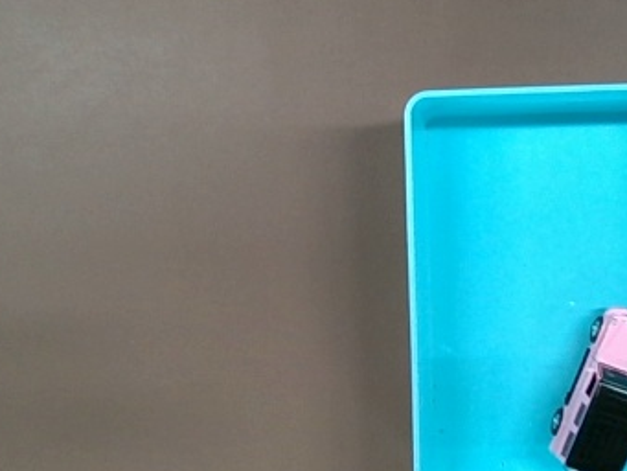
Input: What's the camera depth reading for the spot at column 604, row 149? I need it in mm. Number only.
Output: 487
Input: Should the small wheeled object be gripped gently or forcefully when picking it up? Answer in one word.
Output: Gently
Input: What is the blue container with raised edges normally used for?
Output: It is used for holding and organizing small items.
Input: From the camera's viewpoint, is the cyan bin at column 420, row 326 closer in than the spot at column 0, row 37? (yes/no)
Output: Yes
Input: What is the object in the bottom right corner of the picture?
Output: A pink toy car
Input: What's the z-distance of the pink jeep toy at column 613, row 389 from the camera? I need it in mm. Number only.
Output: 461
Input: what is distance between the cyan bin at column 420, row 326 and the pink jeep toy at column 613, row 389
I need it in mm. Number only.
Output: 143
